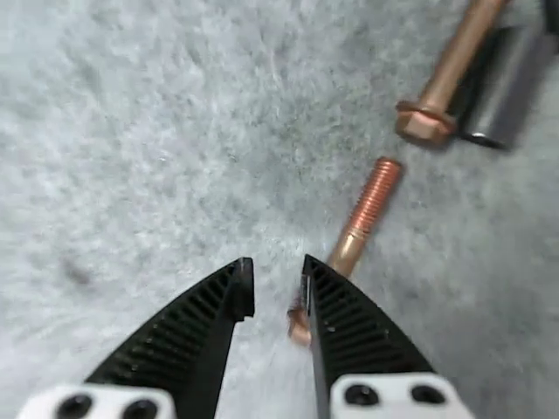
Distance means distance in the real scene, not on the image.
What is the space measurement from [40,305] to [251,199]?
0.104 metres

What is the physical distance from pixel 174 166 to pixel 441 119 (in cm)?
9.6

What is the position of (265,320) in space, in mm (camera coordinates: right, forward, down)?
(-1, 164, 48)

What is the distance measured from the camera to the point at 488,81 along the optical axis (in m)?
0.137

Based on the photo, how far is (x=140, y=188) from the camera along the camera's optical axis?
6.13 inches

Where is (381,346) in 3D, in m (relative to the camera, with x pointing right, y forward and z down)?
(0.025, 0.089, 0.032)

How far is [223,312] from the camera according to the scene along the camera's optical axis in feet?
0.352

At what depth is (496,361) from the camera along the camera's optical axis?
0.524 ft

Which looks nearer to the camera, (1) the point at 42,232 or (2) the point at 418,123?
(2) the point at 418,123

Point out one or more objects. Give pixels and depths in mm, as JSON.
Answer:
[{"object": "black sleeve", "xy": [509, 81], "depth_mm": 137}, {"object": "loose copper bolt", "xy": [365, 216], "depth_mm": 144}]

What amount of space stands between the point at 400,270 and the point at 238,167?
7.4cm

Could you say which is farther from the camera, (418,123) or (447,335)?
(447,335)

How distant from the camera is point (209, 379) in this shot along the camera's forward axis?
0.310 feet

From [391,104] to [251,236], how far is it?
2.81 inches

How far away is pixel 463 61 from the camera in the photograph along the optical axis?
0.127 m

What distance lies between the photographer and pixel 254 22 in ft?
0.456

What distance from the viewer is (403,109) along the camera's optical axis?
13.7 centimetres
